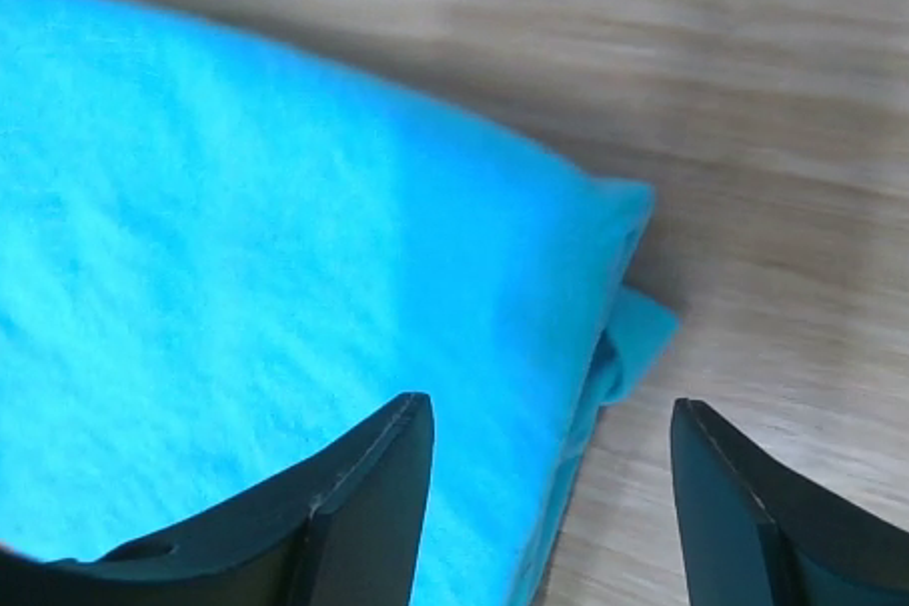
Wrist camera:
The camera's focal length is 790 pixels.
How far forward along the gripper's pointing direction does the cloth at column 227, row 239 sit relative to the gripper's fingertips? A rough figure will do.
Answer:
7 cm
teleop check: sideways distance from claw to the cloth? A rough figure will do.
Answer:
Left: 9 cm
